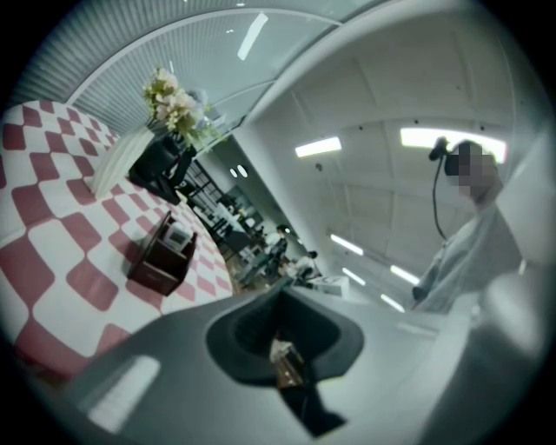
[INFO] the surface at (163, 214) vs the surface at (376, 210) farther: surface at (376, 210)
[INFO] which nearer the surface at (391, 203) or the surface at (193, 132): surface at (193, 132)
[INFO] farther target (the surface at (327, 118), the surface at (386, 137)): surface at (327, 118)
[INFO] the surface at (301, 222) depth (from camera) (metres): 5.1
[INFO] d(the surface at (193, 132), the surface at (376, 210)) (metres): 4.0
